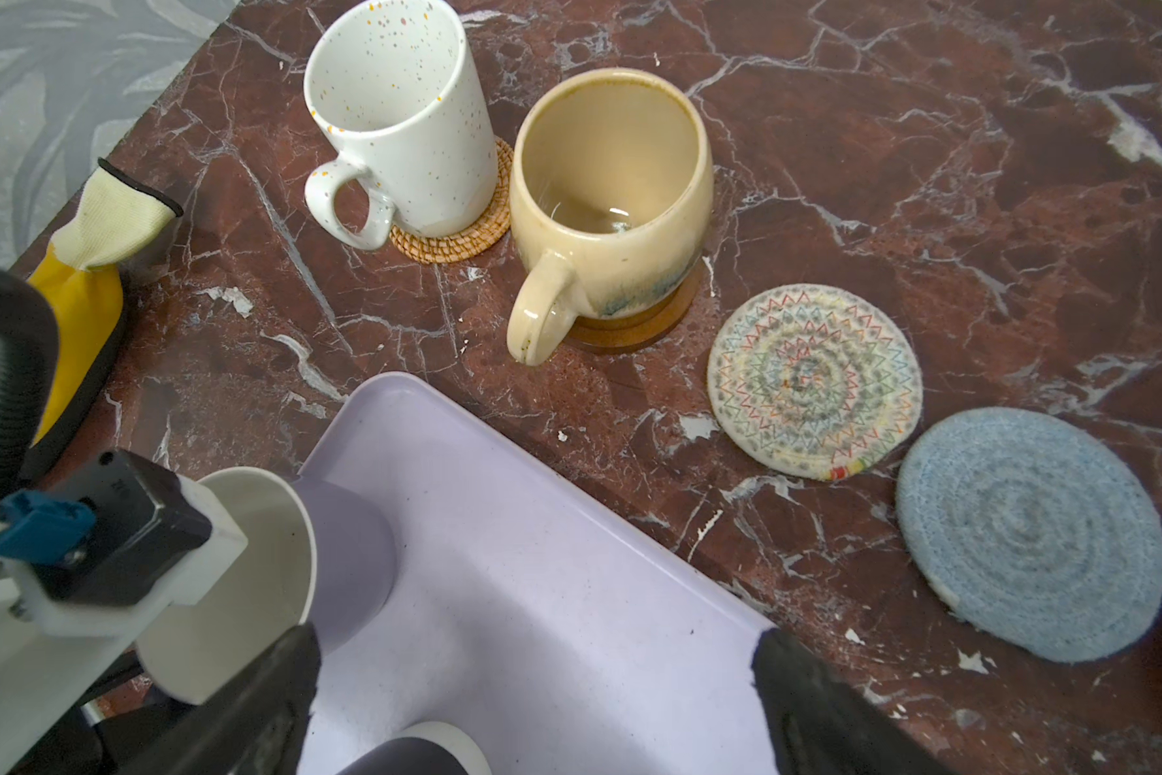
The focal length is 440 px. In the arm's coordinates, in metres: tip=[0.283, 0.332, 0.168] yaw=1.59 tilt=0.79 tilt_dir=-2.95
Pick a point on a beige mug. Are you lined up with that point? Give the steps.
Beige mug: pixel (613, 153)
Spot straight below the gripper: (582, 588)
Error right in the image ≈ 0.027 m
Error up in the image ≈ 0.211 m
Image right, in the arm's axes = (cos(yaw), sin(yaw)) = (cos(1.59), sin(1.59)) = (-0.019, 1.000)
Image up, in the arm's axes = (-sin(yaw), cos(yaw)) = (-1.000, -0.019)
Move = error right × image right + error up × image up = 0.027 × (-0.019, 1.000) + 0.211 × (-1.000, -0.019) = (-0.212, 0.023) m
New position = tip + move = (0.283, 0.332) + (-0.212, 0.023) = (0.071, 0.355) m
Distance to move = √((-0.212)² + 0.023²) = 0.213 m
Lined up (within 0.02 m)? 0.213 ≥ 0.02, so no
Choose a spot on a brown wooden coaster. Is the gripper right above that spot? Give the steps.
Brown wooden coaster: pixel (605, 336)
Spot straight below the gripper: (582, 588)
Error right in the image ≈ 0.019 m
Error up in the image ≈ 0.133 m
Image right, in the arm's axes = (cos(yaw), sin(yaw)) = (cos(1.59), sin(1.59)) = (-0.019, 1.000)
Image up, in the arm's axes = (-sin(yaw), cos(yaw)) = (-1.000, -0.019)
Move = error right × image right + error up × image up = 0.019 × (-0.019, 1.000) + 0.133 × (-1.000, -0.019) = (-0.133, 0.016) m
New position = tip + move = (0.283, 0.332) + (-0.133, 0.016) = (0.150, 0.348) m
Distance to move = √((-0.133)² + 0.016²) = 0.134 m
Lined up (within 0.02 m)? 0.134 ≥ 0.02, so no
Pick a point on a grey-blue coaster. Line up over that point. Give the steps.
Grey-blue coaster: pixel (1027, 513)
Spot straight below the gripper: (582, 588)
Error right in the image ≈ 0.216 m
Error up in the image ≈ 0.036 m
Image right, in the arm's axes = (cos(yaw), sin(yaw)) = (cos(1.59), sin(1.59)) = (-0.019, 1.000)
Image up, in the arm's axes = (-sin(yaw), cos(yaw)) = (-1.000, -0.019)
Move = error right × image right + error up × image up = 0.216 × (-0.019, 1.000) + 0.036 × (-1.000, -0.019) = (-0.040, 0.215) m
New position = tip + move = (0.283, 0.332) + (-0.040, 0.215) = (0.243, 0.547) m
Distance to move = √((-0.040)² + 0.215²) = 0.219 m
Already lined up (within 0.02 m)? 0.219 ≥ 0.02, so no
